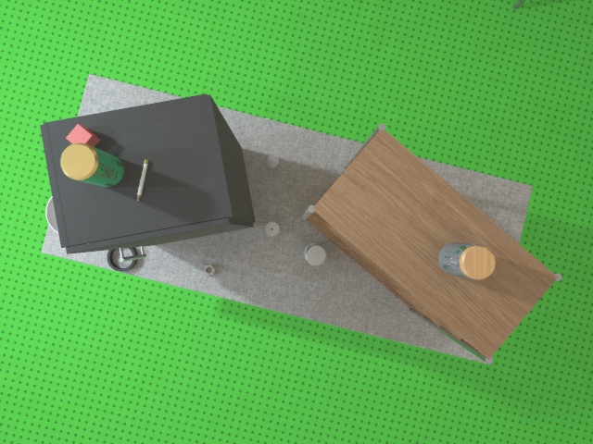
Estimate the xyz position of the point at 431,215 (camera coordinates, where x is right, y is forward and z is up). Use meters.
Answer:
(0.275, 0.867, 0.012)

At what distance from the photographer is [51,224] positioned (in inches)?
53.68

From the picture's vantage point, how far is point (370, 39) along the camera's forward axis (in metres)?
2.21

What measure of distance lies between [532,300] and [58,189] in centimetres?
98.8

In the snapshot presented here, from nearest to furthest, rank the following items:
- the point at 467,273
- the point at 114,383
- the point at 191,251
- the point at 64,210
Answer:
the point at 467,273 → the point at 64,210 → the point at 191,251 → the point at 114,383

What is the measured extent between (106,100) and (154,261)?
0.56 meters

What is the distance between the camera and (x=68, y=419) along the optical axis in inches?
84.49

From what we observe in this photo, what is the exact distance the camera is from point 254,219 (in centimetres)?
139.0

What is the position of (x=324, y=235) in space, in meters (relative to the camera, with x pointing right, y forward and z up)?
(0.094, 1.411, -0.045)

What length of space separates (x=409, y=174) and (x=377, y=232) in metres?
0.14

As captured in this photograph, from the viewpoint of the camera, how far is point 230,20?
2.20m

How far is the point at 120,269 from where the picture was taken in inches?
54.42

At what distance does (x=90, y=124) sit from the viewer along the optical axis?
0.86 meters

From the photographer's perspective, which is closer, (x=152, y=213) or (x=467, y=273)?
(x=467, y=273)

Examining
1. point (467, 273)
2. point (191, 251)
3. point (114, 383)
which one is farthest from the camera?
point (114, 383)

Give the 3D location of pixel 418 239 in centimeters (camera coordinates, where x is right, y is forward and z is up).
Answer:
(24.8, 86.6, -3.5)

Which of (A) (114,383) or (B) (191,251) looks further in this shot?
(A) (114,383)

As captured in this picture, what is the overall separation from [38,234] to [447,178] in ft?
6.49

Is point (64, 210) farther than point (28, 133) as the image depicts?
No

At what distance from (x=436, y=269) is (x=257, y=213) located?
0.70m

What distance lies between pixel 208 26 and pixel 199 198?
1671 mm

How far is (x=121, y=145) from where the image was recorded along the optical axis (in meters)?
0.86

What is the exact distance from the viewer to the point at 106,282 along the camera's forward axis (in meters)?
2.16
